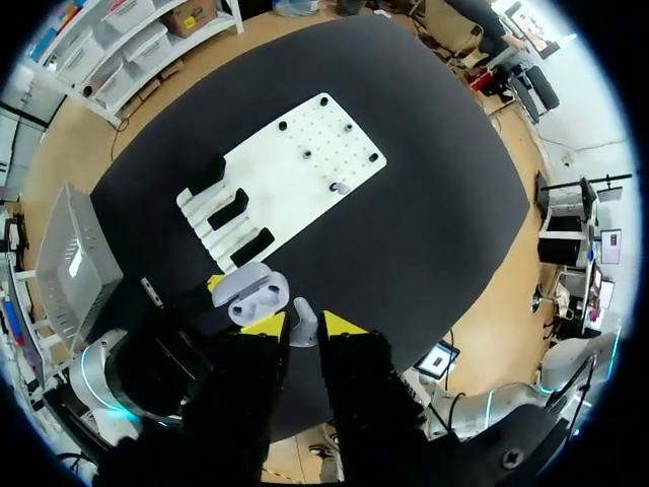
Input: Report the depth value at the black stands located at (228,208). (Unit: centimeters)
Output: 26.7
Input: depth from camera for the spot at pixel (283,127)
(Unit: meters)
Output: 0.283
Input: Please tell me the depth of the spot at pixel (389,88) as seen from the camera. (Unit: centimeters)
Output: 31.2
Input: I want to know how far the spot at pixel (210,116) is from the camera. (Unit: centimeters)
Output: 28.7
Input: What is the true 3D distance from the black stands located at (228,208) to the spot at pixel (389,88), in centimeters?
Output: 35.3
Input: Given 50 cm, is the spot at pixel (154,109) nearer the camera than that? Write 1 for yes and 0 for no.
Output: 0
